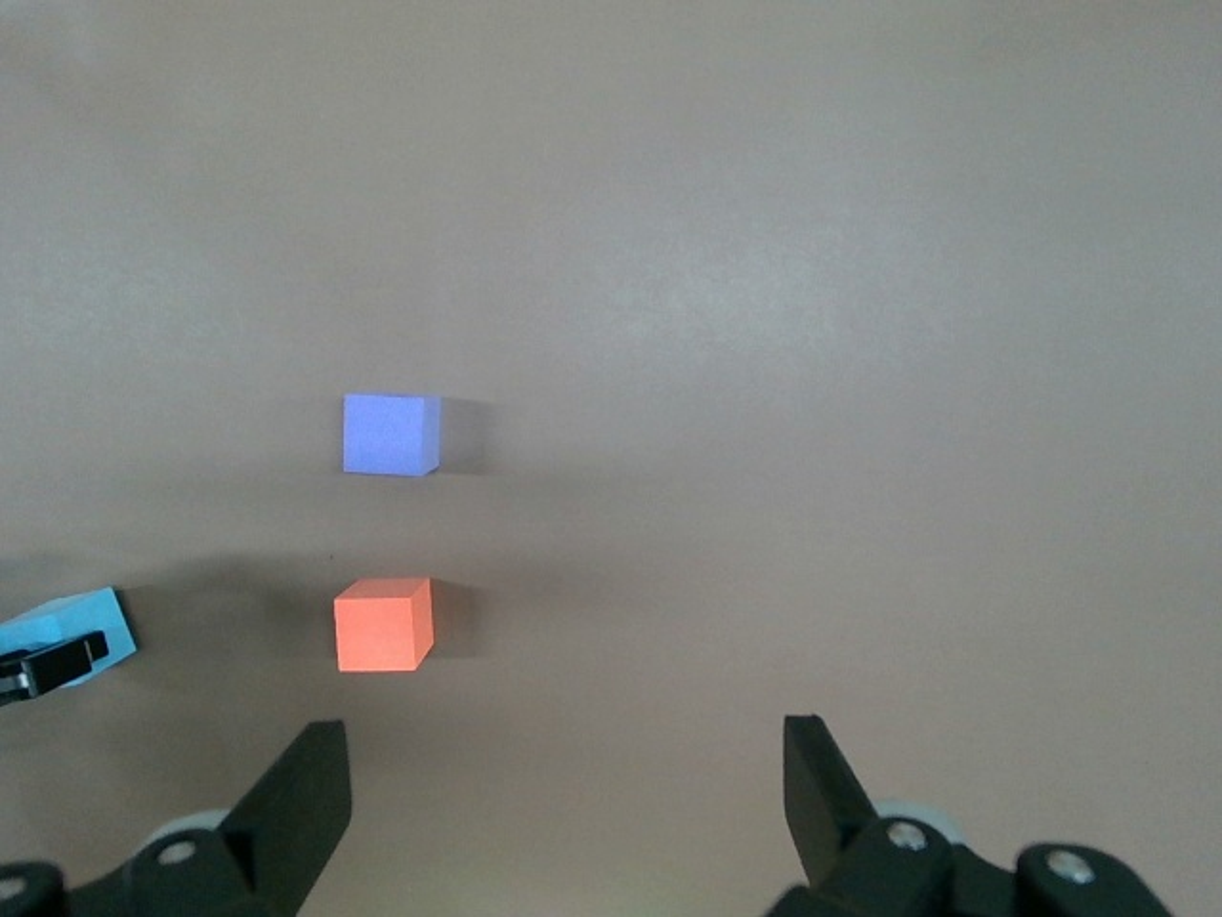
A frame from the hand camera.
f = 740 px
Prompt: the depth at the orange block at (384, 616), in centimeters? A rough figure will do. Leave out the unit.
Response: 58

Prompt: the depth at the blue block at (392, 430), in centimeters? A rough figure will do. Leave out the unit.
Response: 55

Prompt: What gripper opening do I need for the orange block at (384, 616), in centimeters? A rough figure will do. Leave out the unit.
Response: 8

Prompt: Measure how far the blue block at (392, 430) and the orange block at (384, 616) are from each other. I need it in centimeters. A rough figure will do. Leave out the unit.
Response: 15

